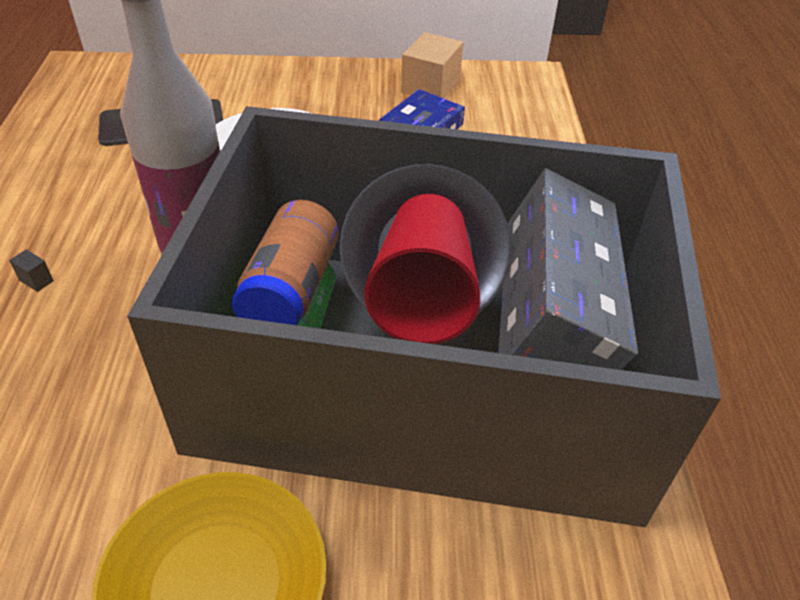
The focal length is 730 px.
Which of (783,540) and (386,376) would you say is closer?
(386,376)

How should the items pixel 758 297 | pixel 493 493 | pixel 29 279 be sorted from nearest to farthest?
1. pixel 493 493
2. pixel 29 279
3. pixel 758 297

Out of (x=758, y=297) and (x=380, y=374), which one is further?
(x=758, y=297)

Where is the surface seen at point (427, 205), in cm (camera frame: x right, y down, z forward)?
(2.1, -7.2, 55.7)

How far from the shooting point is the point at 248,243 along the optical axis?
67.8 centimetres

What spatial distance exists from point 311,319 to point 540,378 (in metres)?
0.26

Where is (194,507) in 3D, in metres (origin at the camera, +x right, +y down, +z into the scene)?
(-0.157, 0.158, 0.556)

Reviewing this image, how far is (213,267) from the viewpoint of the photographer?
1.950 feet

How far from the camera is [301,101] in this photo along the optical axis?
0.98 metres

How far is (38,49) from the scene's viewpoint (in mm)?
2514

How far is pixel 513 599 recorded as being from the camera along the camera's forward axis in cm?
52.7

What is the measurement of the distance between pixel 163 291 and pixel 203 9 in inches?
31.63

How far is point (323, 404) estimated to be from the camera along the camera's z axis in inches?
20.32

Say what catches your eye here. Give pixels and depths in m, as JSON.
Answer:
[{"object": "jar", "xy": [287, 265], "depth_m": 0.581}]

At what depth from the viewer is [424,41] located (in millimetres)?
985

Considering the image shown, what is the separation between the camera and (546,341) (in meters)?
0.49

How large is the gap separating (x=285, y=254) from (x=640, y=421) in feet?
0.98

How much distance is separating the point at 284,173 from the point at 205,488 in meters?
0.30
